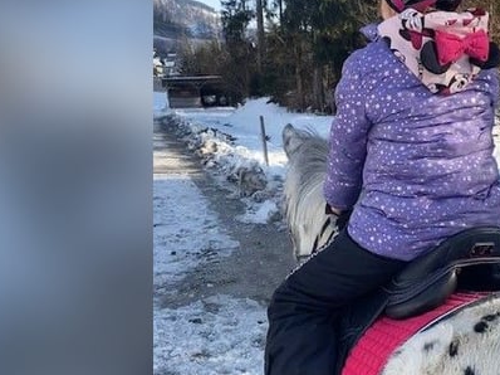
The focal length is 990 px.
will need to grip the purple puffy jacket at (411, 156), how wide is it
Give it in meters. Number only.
0.371
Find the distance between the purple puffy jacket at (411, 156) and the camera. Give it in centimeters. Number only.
203.2
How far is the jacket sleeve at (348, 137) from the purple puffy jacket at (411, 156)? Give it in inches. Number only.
7.2
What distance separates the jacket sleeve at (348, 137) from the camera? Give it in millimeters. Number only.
2150
